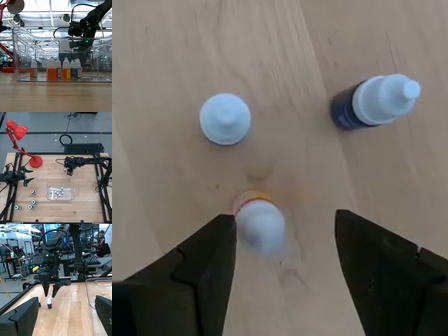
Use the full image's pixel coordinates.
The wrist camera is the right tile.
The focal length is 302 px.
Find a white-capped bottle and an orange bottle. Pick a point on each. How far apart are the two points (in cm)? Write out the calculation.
White-capped bottle: at (225, 118), depth ≈ 9.0 cm
Orange bottle: at (259, 222), depth ≈ 9.6 cm
Gap in the image plane ≈ 3.4 cm
Depth gap = 9.6 - 9.0 = 0.6 cm
Total distance = √(gap in the image plane² + depth gap²) = √(3.4² + 0.6²) = 3.5 cm
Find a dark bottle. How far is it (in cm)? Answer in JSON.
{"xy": [374, 101], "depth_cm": 10.2}
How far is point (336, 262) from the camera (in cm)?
14.3
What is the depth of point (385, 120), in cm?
10.6
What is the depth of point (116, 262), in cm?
13.1
